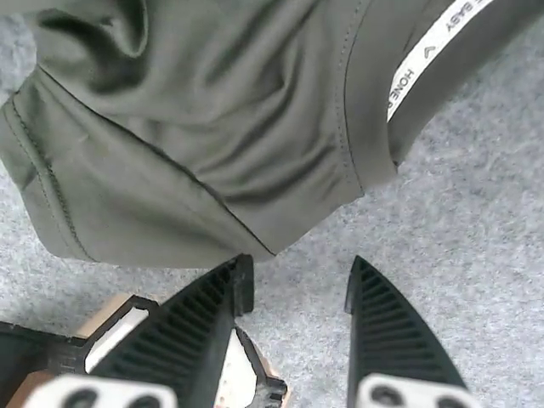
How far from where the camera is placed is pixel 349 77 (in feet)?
0.54

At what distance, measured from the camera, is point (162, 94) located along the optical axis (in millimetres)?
175

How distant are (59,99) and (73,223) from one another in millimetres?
68

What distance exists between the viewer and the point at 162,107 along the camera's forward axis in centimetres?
17.6

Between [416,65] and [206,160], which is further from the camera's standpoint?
[206,160]

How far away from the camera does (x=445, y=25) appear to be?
0.496 feet

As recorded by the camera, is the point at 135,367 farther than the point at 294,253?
No

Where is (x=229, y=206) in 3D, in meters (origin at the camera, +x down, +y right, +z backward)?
(0.001, -0.027, -0.201)

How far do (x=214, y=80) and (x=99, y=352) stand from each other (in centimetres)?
17.7

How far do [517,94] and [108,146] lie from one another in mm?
189

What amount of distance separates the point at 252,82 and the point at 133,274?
5.22 inches

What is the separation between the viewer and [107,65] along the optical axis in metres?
0.17

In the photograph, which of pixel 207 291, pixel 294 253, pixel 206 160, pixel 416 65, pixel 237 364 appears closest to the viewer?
pixel 207 291

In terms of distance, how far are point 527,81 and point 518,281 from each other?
11.3cm

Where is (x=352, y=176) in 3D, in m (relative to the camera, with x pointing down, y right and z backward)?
(-0.014, 0.036, -0.189)

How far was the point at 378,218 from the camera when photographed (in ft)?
0.66

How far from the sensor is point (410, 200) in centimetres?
19.4

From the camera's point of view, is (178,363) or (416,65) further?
(416,65)

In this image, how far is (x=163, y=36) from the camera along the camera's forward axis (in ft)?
0.54

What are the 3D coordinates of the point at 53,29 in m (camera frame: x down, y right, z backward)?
(-0.073, -0.094, -0.159)

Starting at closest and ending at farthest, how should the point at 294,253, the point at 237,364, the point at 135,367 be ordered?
1. the point at 135,367
2. the point at 294,253
3. the point at 237,364

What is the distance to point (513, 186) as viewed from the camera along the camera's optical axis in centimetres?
18.8

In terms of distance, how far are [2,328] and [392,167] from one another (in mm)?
265
